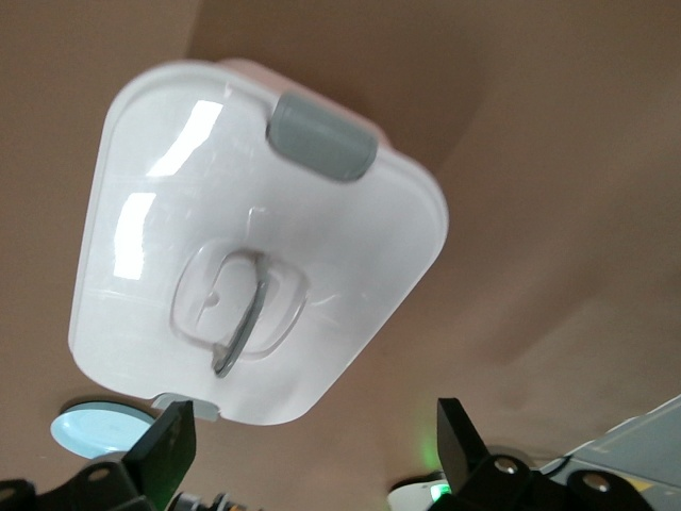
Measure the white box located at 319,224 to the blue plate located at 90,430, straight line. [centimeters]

67.5 centimeters.

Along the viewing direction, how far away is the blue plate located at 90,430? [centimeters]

70.3 centimeters.

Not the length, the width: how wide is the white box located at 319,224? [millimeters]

236 millimeters.

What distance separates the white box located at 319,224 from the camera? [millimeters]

281 millimeters.

